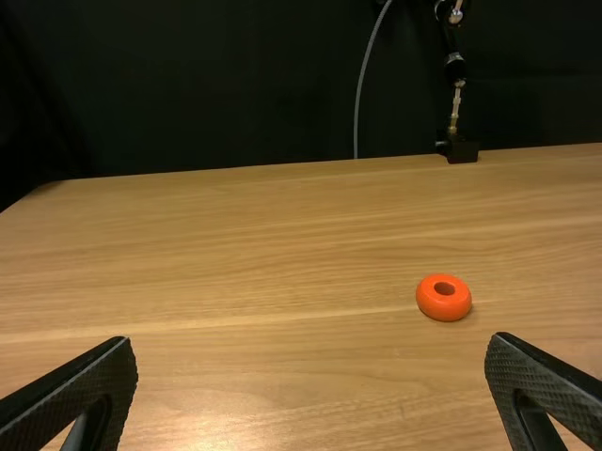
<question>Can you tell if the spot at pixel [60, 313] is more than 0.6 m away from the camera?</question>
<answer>no</answer>
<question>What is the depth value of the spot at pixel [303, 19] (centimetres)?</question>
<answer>59.3 cm</answer>
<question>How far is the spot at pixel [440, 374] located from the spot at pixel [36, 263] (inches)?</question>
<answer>16.5 in</answer>
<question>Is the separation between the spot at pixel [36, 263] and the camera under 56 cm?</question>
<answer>yes</answer>
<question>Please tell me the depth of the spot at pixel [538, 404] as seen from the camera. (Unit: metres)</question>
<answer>0.063 m</answer>
